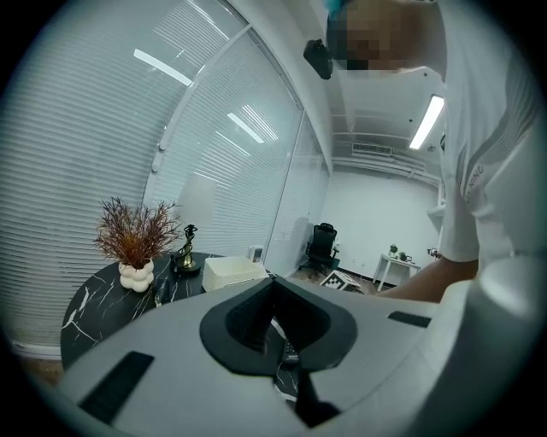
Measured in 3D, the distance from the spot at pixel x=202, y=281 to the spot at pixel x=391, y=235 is 389cm.
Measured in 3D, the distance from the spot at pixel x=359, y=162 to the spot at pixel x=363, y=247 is 213cm.
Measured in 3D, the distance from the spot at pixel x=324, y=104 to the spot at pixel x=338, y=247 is 320cm.
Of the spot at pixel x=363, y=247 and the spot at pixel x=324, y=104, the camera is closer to the spot at pixel x=324, y=104.
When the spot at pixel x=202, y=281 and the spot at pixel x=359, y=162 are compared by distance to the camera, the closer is the spot at pixel x=202, y=281.
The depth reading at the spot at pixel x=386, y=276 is 245cm.
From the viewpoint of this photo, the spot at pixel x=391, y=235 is 254cm away.
